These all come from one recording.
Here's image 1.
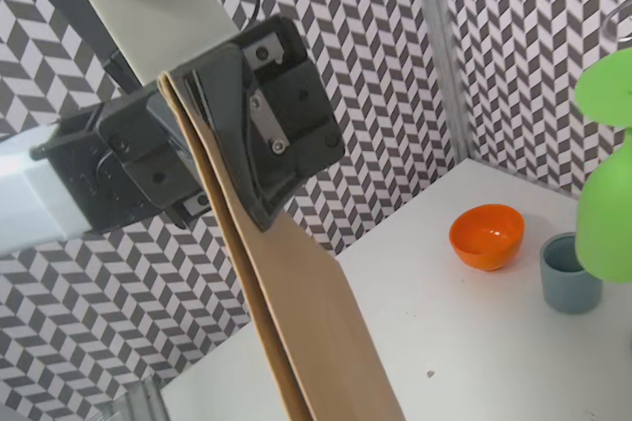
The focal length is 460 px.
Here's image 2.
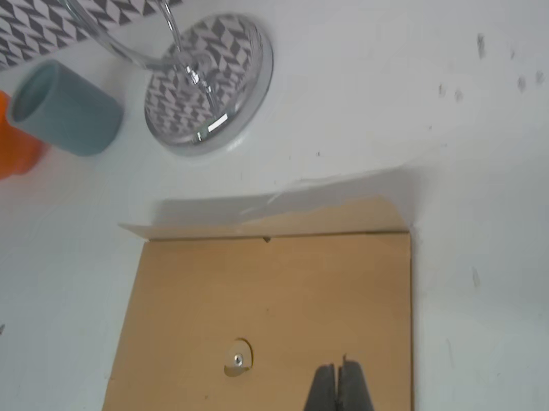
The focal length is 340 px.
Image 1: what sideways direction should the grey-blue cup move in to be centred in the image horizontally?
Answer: left
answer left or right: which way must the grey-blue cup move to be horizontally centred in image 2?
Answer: right
